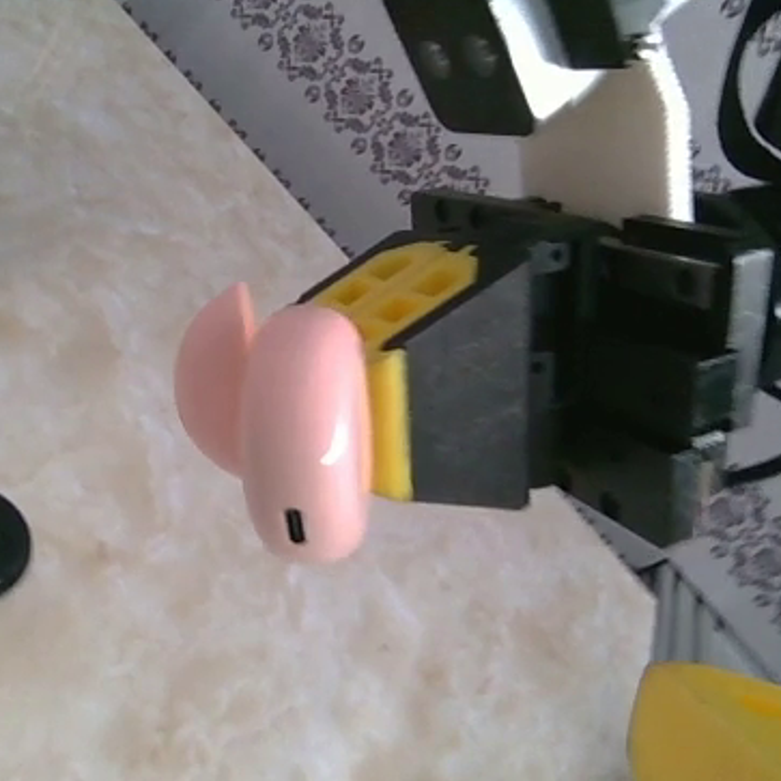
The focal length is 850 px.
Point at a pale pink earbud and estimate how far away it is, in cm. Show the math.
Location: (270, 396)
Edge pixels: (273, 317), (273, 551)
Size in pixels = 551 − 317 = 234 px
Real size ≈ 4.2 cm
Depth = focal length × real size ÷ size in pixels = 850 × 4.2 ÷ 234 = 15.3 cm
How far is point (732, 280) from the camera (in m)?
0.167
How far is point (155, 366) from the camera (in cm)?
48.2
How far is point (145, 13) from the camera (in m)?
0.755
